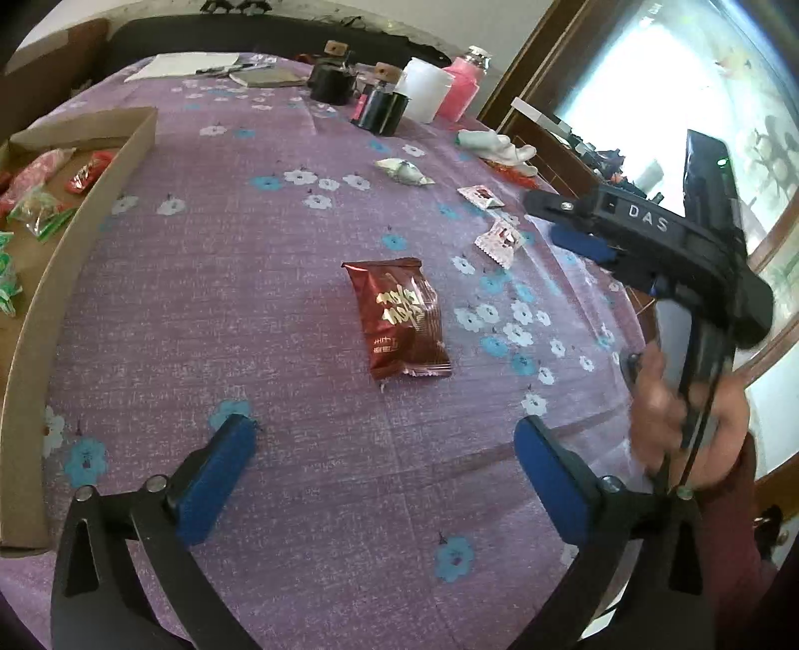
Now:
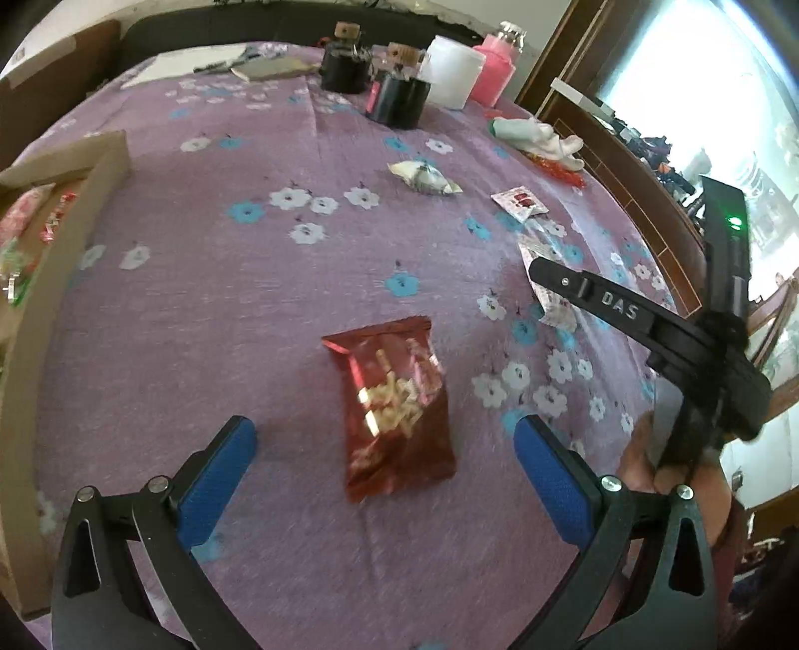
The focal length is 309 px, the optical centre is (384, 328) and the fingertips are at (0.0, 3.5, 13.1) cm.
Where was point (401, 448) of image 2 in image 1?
[411, 340]
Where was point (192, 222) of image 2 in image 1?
[220, 186]
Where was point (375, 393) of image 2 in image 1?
[389, 296]
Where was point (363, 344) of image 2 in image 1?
[374, 268]
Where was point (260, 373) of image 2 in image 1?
[290, 291]
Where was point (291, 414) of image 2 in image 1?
[319, 320]
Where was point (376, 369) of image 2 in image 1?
[388, 281]
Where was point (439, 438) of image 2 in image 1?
[438, 340]
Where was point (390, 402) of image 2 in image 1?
[401, 303]
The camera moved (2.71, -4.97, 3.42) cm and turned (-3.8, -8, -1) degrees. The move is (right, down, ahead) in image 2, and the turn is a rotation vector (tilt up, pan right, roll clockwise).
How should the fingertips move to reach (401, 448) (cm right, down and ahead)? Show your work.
In image 1: (411, 340)
Lens distortion: small
With the camera's turn undone = (411, 340) rotated by (3.8, 8, 1) degrees = (455, 320)
Disparity in y = 320 - 448 = -128 px
Pixels from centre = 320 - 328 = -8 px
Depth = (focal length * move down - pixels from centre * move ahead) / disparity = (309 * (-4.97) - (-8) * 3.42) / (-128) = (-1535.73 - (-27.36)) / (-128) = -1508.37 / (-128) = 11.8 cm
Right of the camera ≈ 0.7 cm
Down from the camera ≈ 4.8 cm
Offset = (right, down, depth) - fingertips = (0.7, 4.8, 11.8) - (0.0, 3.5, 13.1) = (0.7, 1.3, -1.3) cm
Between the fingers? yes
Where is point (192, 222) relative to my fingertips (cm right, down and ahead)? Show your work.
In image 1: (220, 186)
Lens distortion: significant, but it mostly cancels in the depth
With the camera's turn undone = (220, 186) rotated by (3.8, 8, 1) degrees = (270, 168)
Disparity in x = 270 - 192 = 78 px
Pixels from centre = 270 - 384 = -114 px
Depth = (focal length * move right - pixels from centre * move ahead) / disparity = (309 * 2.71 - (-114) * 3.42) / 78 = (837.39 - (-389.88)) / 78 = 1227.27 / 78 = 15.7 cm
Right of the camera ≈ -12.0 cm
Down from the camera ≈ -6.6 cm
Offset = (right, down, depth) - fingertips = (-12.0, -6.6, 15.7) - (0.0, 3.5, 13.1) = (-12.0, -10.1, 2.6) cm
Between the fingers? no
